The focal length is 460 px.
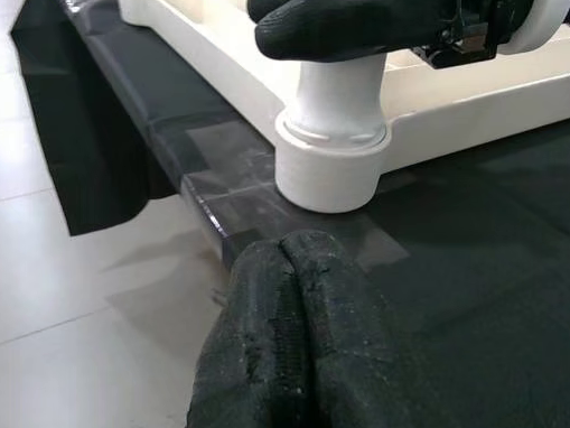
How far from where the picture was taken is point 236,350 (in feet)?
0.213

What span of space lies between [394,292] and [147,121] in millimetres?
182

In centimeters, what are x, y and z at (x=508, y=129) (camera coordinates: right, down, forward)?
(12.6, -4.8, 26.3)

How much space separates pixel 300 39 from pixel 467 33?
0.184ft

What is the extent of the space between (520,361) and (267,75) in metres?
0.175

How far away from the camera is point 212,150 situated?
25.2 centimetres

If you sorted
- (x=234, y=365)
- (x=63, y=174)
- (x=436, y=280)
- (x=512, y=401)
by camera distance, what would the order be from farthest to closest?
(x=63, y=174) → (x=436, y=280) → (x=512, y=401) → (x=234, y=365)

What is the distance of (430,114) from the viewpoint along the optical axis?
0.721 ft

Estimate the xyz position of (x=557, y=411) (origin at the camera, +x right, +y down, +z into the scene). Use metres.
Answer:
(0.084, 0.062, 0.149)

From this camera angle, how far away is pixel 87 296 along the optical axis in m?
0.901

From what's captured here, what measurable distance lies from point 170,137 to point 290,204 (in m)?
0.091

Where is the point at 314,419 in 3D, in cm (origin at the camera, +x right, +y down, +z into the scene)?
(0.4, 2.8, 6.2)

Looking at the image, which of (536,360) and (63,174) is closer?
(536,360)

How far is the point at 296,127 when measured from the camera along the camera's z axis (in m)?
0.198

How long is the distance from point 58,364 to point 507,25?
2.864 ft

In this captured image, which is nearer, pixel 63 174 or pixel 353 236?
pixel 353 236

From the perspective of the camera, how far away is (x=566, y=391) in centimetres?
15.4

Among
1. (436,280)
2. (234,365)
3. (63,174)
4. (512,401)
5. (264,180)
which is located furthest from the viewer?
(63,174)

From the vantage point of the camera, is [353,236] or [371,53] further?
[353,236]

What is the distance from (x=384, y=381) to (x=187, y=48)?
0.314 m

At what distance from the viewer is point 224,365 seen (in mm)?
65

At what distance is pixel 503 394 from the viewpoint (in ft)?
0.496

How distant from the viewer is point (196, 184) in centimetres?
23.0
